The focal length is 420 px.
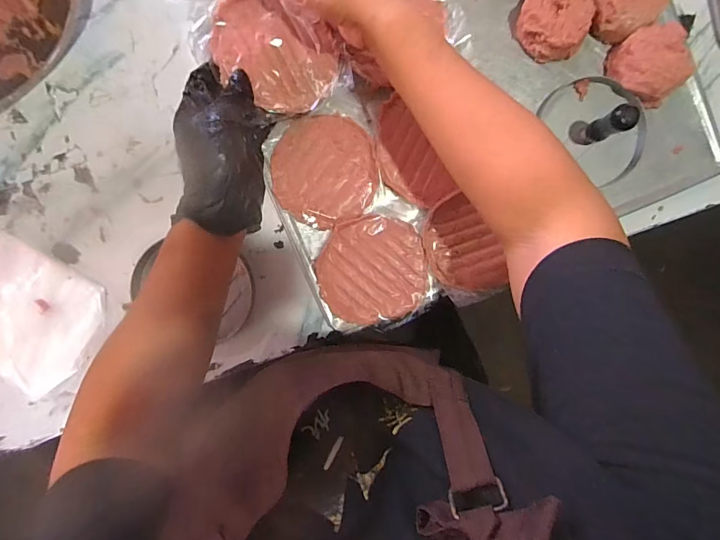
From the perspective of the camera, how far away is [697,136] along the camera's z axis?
1.379 ft

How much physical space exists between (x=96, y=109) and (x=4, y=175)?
0.113 m

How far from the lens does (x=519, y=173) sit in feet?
0.919

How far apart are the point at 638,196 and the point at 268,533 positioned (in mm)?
458

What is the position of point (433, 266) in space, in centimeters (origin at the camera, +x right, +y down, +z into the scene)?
(7.5, -0.4, 42.3)

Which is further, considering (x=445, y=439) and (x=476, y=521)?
(x=445, y=439)

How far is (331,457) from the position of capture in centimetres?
28.2

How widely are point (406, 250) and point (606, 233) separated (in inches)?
7.60

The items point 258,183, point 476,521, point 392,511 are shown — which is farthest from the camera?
point 258,183

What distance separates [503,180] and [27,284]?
0.464 meters

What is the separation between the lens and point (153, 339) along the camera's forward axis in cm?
32.3

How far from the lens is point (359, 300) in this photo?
0.424 metres

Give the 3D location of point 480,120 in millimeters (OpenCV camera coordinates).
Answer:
(86, -106, 291)

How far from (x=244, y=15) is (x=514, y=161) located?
0.279 metres

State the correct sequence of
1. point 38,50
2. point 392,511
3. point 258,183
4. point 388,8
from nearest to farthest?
point 392,511
point 388,8
point 258,183
point 38,50

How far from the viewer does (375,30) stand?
310 millimetres

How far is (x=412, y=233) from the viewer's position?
0.423m

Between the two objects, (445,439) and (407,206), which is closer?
(445,439)

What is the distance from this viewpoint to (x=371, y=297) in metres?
0.425

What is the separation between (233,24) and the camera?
1.240 feet

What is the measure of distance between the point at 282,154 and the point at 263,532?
32.0cm

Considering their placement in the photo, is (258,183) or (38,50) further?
(38,50)

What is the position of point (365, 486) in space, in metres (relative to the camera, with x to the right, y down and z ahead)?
(0.004, 0.136, 0.261)
